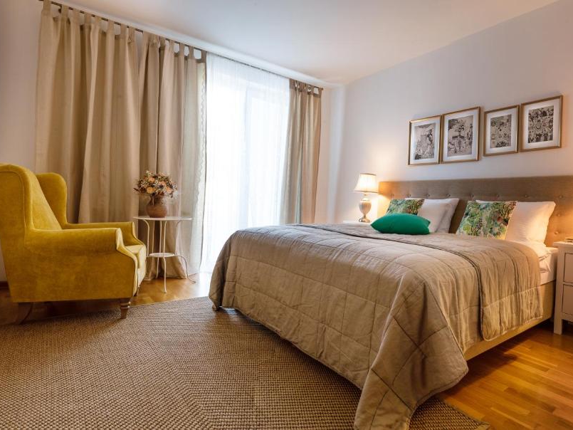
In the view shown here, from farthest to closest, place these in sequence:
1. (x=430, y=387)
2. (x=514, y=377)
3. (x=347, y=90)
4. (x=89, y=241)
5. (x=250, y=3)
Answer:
(x=347, y=90), (x=250, y=3), (x=89, y=241), (x=514, y=377), (x=430, y=387)

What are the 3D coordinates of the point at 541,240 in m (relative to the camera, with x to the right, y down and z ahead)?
(2.00, 0.20, 2.54)

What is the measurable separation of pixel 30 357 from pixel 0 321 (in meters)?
0.76

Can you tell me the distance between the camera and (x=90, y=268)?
232 centimetres

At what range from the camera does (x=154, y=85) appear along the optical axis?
3.62m

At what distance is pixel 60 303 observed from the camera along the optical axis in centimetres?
294

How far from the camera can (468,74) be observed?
3311mm

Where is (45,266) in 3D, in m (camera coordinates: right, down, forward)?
(-1.48, 0.32, 2.25)

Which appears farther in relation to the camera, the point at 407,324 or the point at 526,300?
the point at 526,300

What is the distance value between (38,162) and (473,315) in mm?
3522

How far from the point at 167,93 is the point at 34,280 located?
2195mm

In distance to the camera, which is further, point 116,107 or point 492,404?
point 116,107

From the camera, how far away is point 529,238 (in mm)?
2513

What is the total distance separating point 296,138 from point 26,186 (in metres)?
3.10

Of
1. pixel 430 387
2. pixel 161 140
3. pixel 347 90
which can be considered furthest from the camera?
pixel 347 90

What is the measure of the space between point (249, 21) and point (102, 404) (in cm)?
323

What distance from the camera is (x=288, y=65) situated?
14.3ft

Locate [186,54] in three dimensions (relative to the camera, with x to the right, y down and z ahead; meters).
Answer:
(-1.08, -1.76, 3.87)

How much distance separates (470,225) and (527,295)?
36.5 inches

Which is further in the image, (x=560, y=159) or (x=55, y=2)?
(x=55, y=2)

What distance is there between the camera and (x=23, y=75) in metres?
3.16

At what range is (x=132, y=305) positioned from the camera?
281 centimetres

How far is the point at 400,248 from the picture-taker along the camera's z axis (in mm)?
1733
